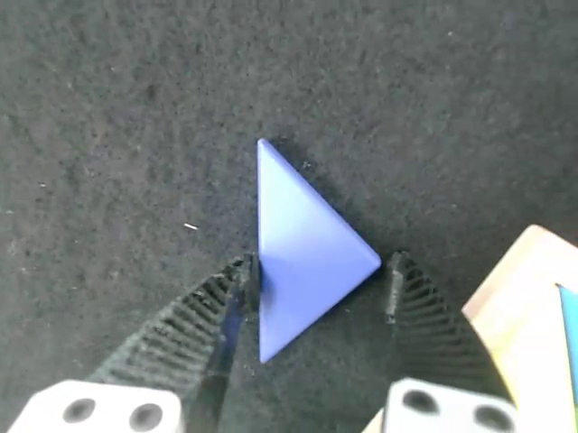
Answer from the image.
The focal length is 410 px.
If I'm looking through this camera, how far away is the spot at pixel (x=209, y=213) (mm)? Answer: 138 millimeters
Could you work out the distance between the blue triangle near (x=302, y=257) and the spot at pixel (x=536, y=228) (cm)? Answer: 6.5 centimeters
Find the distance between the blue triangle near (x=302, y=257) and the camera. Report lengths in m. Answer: 0.119 meters
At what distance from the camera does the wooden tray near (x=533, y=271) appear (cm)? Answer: 11.5 centimeters
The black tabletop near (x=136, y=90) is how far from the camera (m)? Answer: 0.134 meters
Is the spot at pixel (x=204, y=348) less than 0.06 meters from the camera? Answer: no
